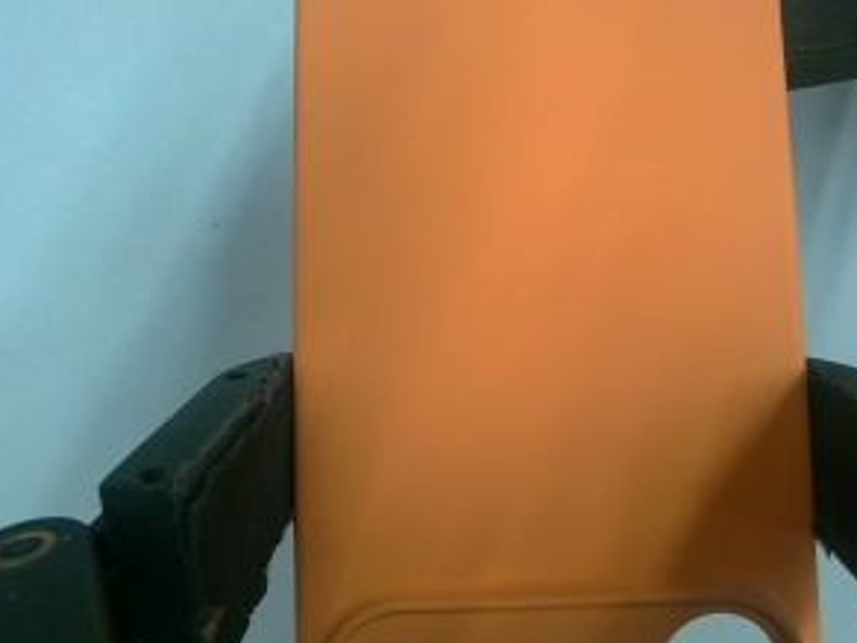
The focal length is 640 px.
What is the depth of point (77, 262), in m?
0.165
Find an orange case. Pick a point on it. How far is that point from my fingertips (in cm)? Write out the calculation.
Where the fingertips would meet: at (544, 395), depth ≈ 11.4 cm
Orange case: at (553, 465), depth ≈ 8.2 cm
Forward = object depth - fingertip depth = 8.2 - 11.4 = -3.2 cm
Right of the fingertips ≈ -0.1 cm
Down from the fingertips ≈ 0.7 cm
Total distance = √(forward² + right² + down²) = √((-3.2)² + (-0.1)² + 0.7²) = 3.3 cm
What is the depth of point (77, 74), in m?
0.173
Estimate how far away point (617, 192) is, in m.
0.085
